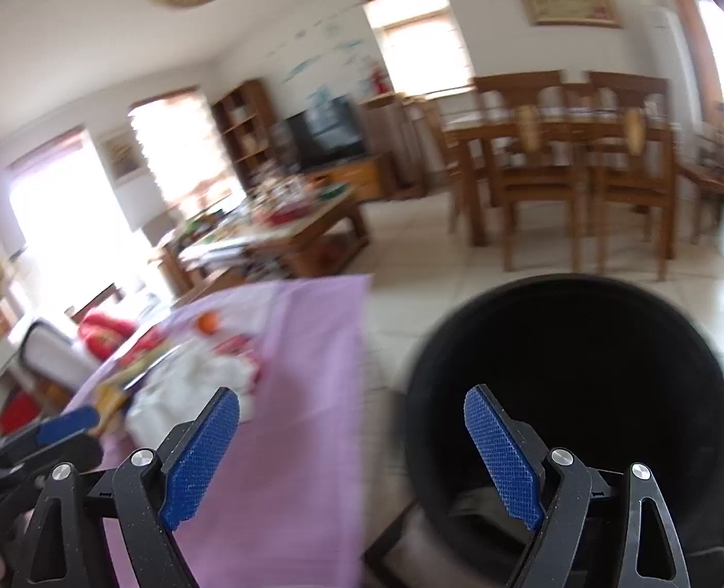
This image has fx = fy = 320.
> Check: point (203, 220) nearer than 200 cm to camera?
no
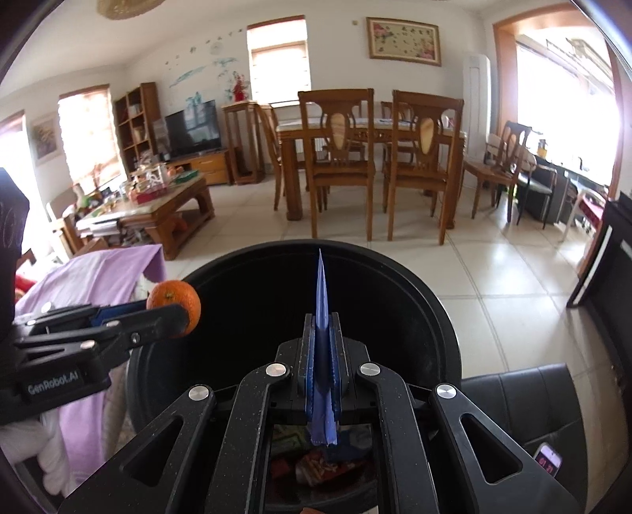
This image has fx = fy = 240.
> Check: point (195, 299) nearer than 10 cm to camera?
no
